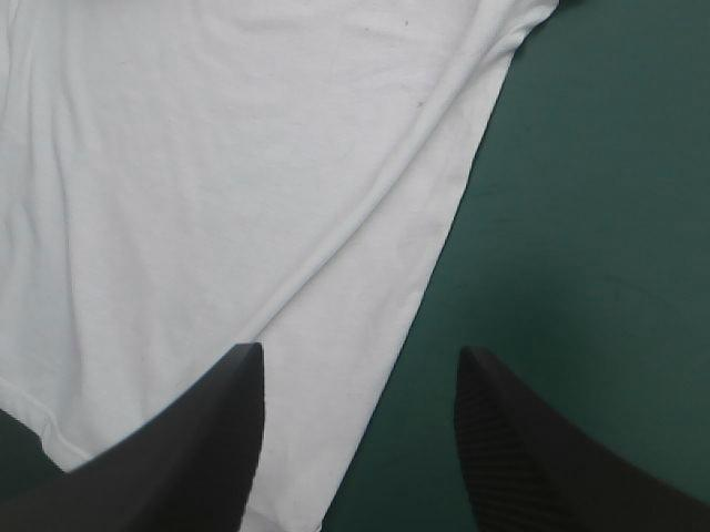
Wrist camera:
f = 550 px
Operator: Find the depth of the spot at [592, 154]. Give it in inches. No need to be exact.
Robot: 12 inches
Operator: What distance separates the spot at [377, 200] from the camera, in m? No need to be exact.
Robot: 0.33 metres
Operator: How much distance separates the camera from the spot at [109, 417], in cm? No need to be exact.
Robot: 38 centimetres
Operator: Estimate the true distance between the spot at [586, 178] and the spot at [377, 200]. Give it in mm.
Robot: 118 millimetres
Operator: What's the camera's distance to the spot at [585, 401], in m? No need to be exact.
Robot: 0.30 metres
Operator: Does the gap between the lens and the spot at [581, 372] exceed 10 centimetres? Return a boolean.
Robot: true
